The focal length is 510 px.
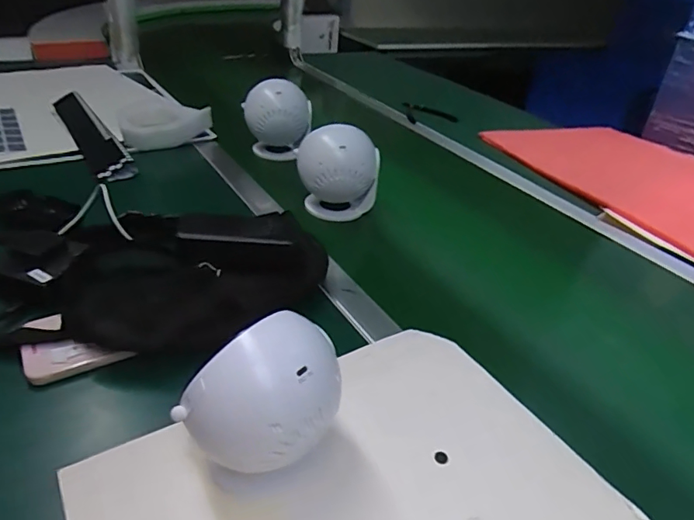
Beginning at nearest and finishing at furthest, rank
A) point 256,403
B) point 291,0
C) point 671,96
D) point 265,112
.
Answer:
point 256,403 → point 265,112 → point 671,96 → point 291,0

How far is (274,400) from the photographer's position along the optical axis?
30.4cm

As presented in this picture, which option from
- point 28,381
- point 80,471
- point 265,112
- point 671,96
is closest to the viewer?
point 80,471

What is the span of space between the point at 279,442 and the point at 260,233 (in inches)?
11.23

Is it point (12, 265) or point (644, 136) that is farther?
point (644, 136)

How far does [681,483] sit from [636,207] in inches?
23.22

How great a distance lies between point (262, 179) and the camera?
37.14 inches

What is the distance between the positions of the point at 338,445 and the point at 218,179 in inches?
20.57

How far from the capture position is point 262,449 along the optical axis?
309 mm

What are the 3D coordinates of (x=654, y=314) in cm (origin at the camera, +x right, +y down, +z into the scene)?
(64.7, 11.5, 106.8)

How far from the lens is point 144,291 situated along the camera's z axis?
0.507m

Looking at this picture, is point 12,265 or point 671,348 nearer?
point 12,265

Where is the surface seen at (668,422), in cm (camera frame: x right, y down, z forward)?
(69.0, 34.9, 108.7)

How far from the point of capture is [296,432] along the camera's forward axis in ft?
1.022

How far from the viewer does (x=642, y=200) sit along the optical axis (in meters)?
1.055

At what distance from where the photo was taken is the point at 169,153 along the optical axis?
86.1 cm

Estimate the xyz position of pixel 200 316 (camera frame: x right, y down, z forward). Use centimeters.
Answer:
(-14.1, 5.4, 48.9)

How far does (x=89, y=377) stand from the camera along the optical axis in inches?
17.33

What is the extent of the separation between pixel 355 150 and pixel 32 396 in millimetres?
439

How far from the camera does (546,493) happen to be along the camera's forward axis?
0.373 m

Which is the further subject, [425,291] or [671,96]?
[671,96]

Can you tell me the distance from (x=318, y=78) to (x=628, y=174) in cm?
86.1

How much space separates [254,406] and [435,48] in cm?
213.8
